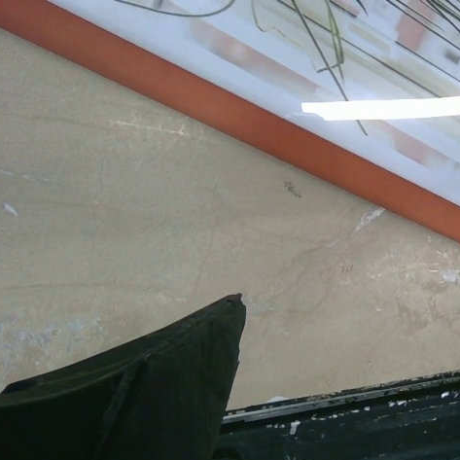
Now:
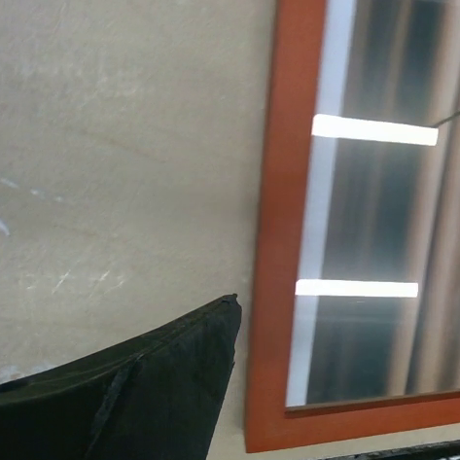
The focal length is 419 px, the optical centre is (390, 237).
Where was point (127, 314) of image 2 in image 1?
[125, 270]
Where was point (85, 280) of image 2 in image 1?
[83, 245]
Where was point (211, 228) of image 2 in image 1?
[174, 182]
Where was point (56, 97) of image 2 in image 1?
[19, 93]
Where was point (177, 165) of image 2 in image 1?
[130, 131]
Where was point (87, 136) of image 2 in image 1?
[51, 121]
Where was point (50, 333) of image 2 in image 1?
[69, 293]
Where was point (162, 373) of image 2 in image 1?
on the gripper
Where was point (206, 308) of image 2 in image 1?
on the gripper
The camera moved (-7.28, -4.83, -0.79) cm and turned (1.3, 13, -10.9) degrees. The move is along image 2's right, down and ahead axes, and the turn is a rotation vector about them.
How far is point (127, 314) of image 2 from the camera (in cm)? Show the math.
Same point in image 1: (125, 270)
Lens distortion: small
Without the rotation = (125, 270) rotated by (-1.3, -13, 10.9) degrees = (-36, 216)
Disparity in x = -36 - 127 = -163 px
Pixels from centre = -36 - 390 = -426 px
Depth = (focal length * move right - pixels from centre * move ahead) / disparity = (419 * (-7.28) - (-426) * (-0.79)) / (-163) = (-3050.32 - 336.54) / (-163) = -3386.86 / (-163) = 20.8 cm
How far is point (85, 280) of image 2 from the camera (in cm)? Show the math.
Same point in image 1: (83, 245)
Lens distortion: too large to triangulate
Depth ≈ 19.5 cm
